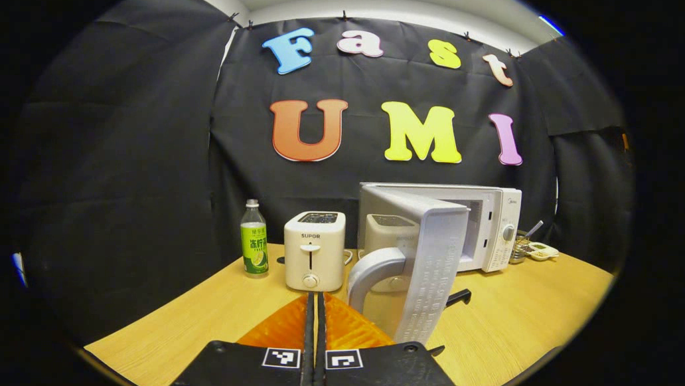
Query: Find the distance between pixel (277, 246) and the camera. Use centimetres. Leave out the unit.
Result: 69
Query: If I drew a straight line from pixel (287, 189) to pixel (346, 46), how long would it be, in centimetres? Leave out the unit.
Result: 82
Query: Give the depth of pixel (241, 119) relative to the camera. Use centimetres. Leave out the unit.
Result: 76
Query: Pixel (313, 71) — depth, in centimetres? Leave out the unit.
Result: 79
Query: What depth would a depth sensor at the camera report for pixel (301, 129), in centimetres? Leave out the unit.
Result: 79
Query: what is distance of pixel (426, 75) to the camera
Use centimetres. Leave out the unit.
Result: 80
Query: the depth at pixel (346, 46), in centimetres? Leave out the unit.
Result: 79
